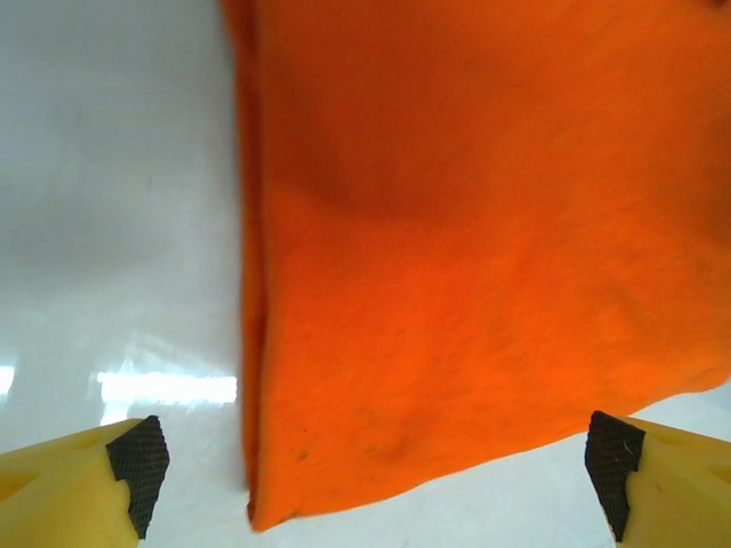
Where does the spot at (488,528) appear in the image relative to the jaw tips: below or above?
below
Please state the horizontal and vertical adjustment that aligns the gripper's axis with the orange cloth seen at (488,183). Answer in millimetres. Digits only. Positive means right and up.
(42, 31)
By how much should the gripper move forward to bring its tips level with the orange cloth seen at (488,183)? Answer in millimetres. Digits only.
92
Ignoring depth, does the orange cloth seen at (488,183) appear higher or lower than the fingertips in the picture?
higher
